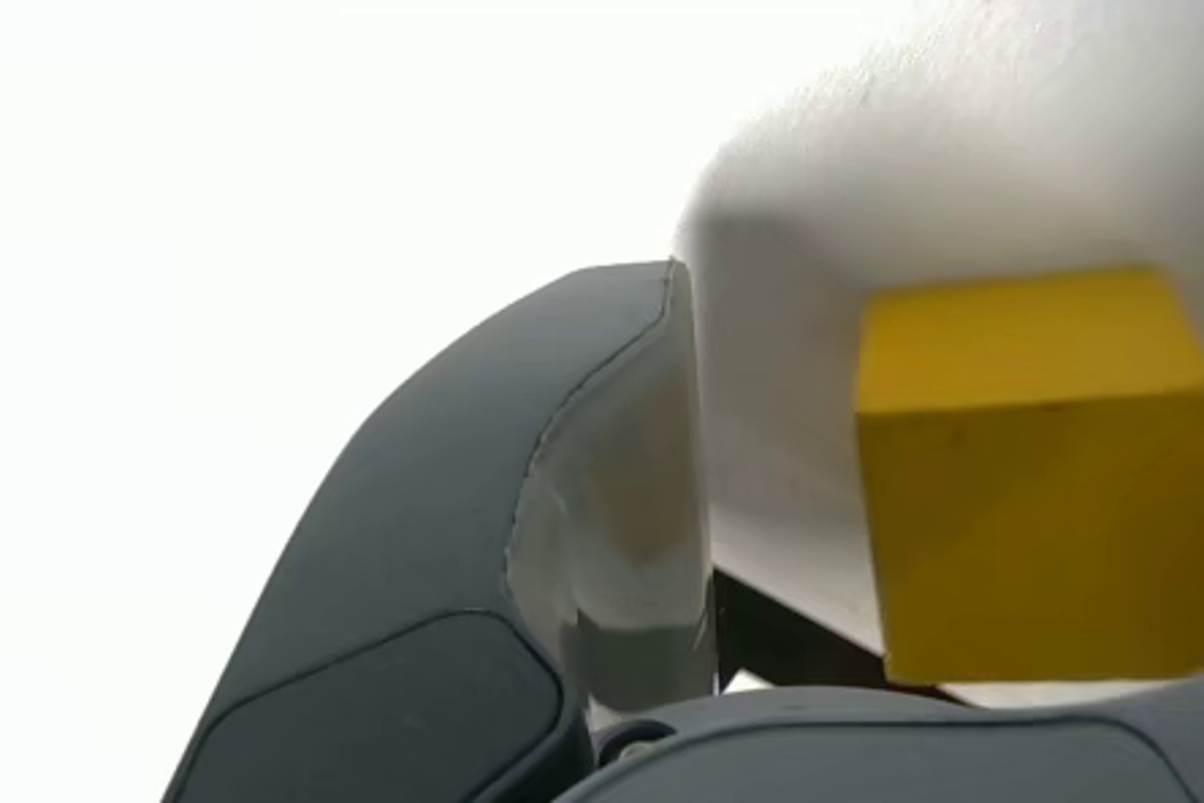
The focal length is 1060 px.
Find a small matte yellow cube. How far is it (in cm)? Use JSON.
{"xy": [1045, 473], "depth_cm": 12.1}
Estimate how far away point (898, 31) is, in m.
0.141
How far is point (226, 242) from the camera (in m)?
0.177
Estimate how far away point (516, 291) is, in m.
0.170
